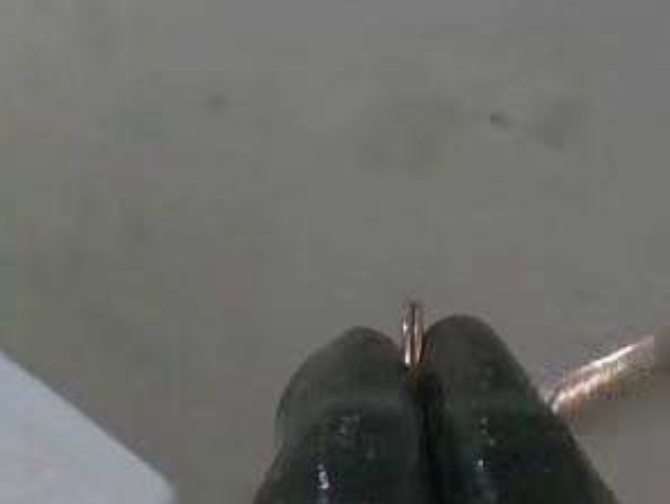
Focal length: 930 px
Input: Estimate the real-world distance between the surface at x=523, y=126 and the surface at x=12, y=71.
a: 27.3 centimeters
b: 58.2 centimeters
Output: b
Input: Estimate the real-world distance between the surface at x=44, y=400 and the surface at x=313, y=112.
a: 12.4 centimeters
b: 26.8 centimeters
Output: b
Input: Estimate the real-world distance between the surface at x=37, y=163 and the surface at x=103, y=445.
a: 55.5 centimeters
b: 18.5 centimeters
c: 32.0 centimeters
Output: a
